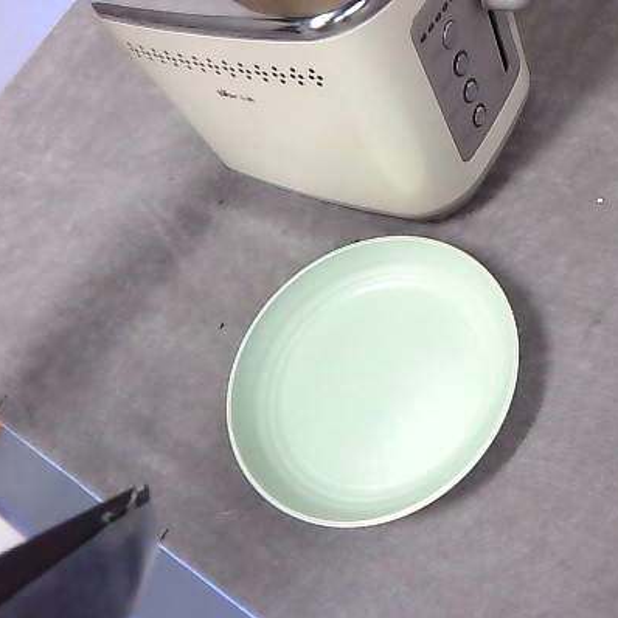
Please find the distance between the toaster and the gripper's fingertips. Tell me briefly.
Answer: I'd put it at 12.1 in.
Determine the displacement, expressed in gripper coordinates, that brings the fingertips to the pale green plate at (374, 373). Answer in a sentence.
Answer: You'd move 0.7 in to the left, 3.8 in down and 12.3 in forward.
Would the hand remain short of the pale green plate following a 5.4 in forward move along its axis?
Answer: yes
